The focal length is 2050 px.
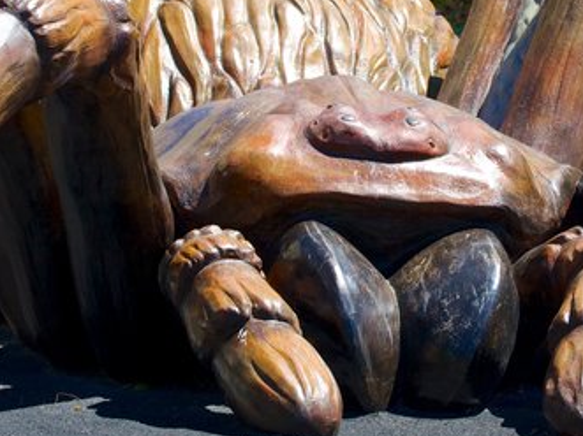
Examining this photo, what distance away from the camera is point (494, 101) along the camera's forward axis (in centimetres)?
365

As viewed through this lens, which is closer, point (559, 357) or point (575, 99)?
point (559, 357)

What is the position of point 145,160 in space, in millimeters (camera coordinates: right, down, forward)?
(-217, -85, 3063)

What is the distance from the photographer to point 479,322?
3.04m

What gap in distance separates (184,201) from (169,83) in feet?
1.89

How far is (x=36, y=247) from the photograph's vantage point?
3.33m

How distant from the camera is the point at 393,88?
3784mm

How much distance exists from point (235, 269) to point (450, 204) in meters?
0.34

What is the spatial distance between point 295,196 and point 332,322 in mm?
196

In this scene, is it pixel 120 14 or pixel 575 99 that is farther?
pixel 575 99

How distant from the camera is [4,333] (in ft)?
14.6

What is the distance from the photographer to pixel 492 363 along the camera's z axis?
3101mm

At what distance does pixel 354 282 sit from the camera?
9.90 feet

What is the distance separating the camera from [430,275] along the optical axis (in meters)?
3.04

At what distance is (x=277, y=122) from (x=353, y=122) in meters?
0.13

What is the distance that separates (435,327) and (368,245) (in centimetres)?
19

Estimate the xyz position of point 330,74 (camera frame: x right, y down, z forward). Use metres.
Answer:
(0.07, -0.26, 3.68)

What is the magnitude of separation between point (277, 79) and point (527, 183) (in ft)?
2.16

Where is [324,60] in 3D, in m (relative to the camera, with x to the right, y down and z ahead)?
(0.06, -0.29, 3.76)

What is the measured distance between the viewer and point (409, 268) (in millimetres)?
3085
